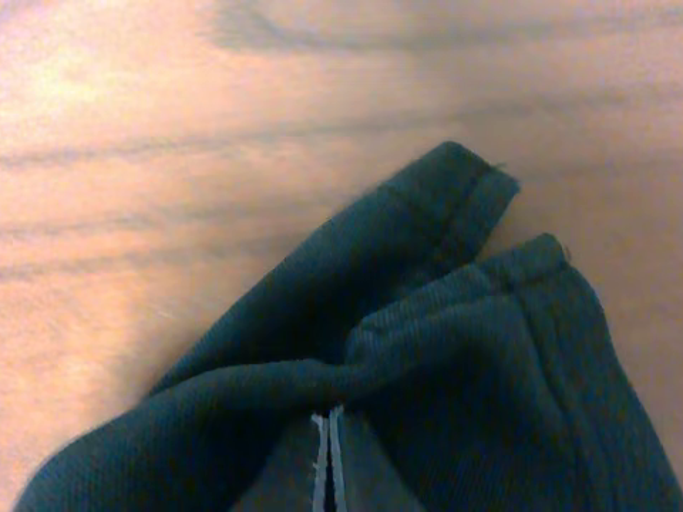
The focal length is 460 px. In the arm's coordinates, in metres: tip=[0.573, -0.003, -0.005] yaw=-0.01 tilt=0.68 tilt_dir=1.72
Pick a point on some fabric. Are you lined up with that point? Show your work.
Fabric: pixel (409, 363)
Spot straight below the gripper: (330, 420)
Offset right in the image: about 0.018 m
Offset up in the image: about 0.012 m
Image right, in the arm's axes = (cos(yaw), sin(yaw)) = (cos(-0.01), sin(-0.01)) = (1.000, -0.010)
Image up, in the arm's axes = (-sin(yaw), cos(yaw)) = (0.010, 1.000)
Move = offset right * image right + offset up * image up = 0.018 * (1.000, -0.010) + 0.012 * (0.010, 1.000) = (0.018, 0.012) m
Goal = tip + move = (0.573, -0.003) + (0.018, 0.012) = (0.591, 0.009) m
Length of the move = sqrt(0.018^2 + 0.012^2) = 0.022 m
Lined up (within 0.02 m)? 0.022 >= 0.02, so no
